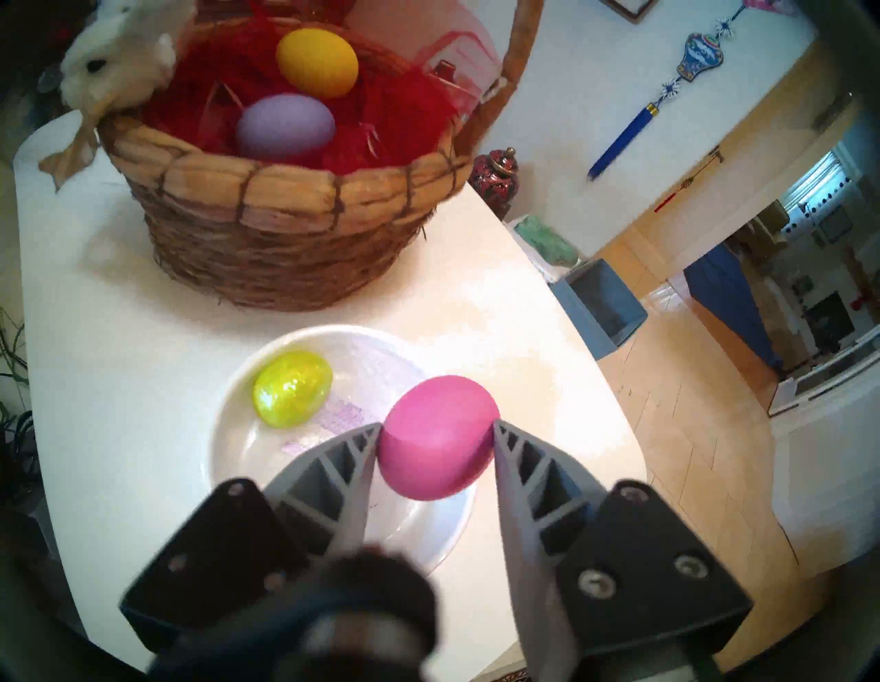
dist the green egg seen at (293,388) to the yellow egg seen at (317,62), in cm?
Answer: 18.5 cm
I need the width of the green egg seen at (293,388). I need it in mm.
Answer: 44 mm
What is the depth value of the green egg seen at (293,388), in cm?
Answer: 16.3 cm
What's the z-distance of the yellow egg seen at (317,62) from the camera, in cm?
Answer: 17.0 cm
